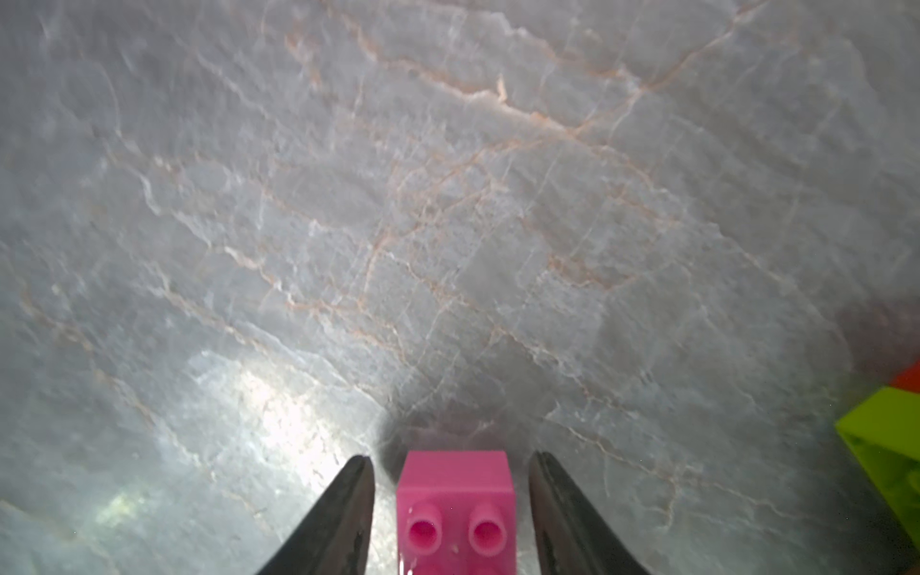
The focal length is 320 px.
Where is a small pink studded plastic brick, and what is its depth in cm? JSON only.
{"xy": [455, 492], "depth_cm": 8.4}
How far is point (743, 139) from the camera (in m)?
0.097
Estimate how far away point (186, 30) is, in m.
0.104
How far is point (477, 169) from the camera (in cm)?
10.1
